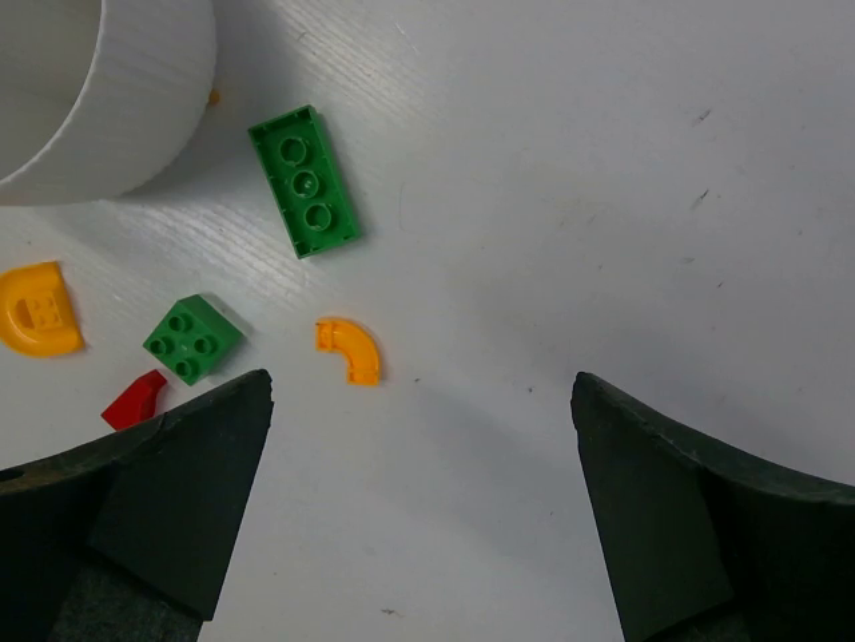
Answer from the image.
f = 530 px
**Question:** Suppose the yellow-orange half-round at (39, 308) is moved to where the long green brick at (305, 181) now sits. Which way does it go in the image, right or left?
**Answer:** Right.

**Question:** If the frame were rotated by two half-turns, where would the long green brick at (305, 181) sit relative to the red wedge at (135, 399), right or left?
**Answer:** Right.

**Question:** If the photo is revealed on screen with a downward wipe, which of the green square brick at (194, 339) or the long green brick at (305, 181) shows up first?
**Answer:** The long green brick.

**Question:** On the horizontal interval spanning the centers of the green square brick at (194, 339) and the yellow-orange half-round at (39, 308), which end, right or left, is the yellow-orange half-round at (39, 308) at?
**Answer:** Left.

